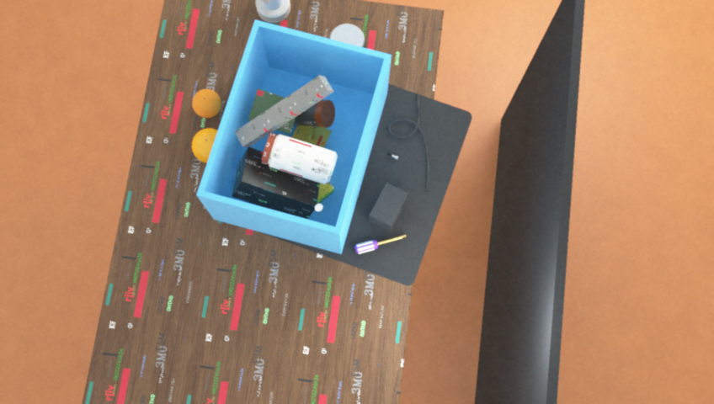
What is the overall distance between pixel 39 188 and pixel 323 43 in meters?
1.325

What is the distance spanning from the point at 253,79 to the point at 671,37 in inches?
63.19

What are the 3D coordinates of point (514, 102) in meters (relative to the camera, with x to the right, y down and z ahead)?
(0.464, -0.294, 2.463)

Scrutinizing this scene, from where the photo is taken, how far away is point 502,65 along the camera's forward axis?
276.7 centimetres

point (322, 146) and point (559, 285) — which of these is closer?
point (559, 285)

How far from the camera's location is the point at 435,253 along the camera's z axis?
261.3 cm

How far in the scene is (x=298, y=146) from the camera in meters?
1.742

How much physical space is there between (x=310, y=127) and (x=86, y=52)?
3.980 feet

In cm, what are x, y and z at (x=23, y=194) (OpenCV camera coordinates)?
(-105.8, -2.5, 265.3)

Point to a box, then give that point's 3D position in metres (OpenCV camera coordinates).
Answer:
(388, 207), at (0.070, 0.012, 1.843)

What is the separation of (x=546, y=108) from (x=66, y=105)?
5.221ft

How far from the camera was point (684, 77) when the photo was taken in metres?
2.759

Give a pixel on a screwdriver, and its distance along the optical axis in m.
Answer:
(375, 244), 1.866 m

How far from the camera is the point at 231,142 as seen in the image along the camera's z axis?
5.939ft

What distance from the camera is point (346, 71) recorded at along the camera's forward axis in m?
1.881

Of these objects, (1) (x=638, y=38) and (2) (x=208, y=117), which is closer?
(2) (x=208, y=117)

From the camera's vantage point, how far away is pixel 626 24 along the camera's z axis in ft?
9.200

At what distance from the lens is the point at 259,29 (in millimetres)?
1789

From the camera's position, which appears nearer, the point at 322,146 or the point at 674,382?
the point at 322,146
